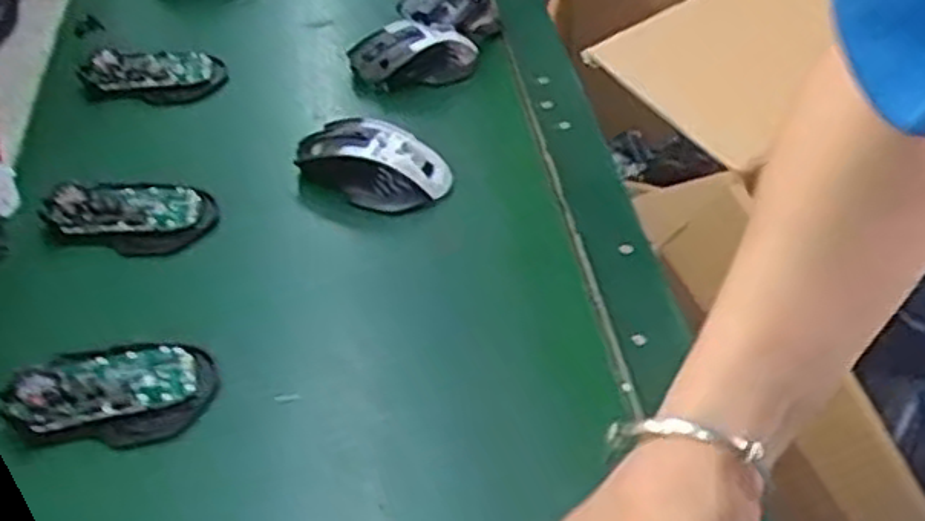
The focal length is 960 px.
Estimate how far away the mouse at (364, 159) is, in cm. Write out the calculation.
Endpoints: (313, 132), (438, 201)
Physical size: about 10.6 cm
Size in the image = sqrt((438 - 313)^2 + (201 - 132)^2) = 143 px
Distance from the camera = focal length * physical size / size in the image = 960 * 10.6 / 143 = 71.2 cm
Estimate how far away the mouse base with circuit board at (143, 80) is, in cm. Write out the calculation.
Endpoints: (76, 74), (228, 79)
Physical size: about 12.9 cm
Size in the image = sqrt((228 - 76)^2 + (79 - 74)^2) = 152 px
Distance from the camera = focal length * physical size / size in the image = 960 * 12.9 / 152 = 81.5 cm
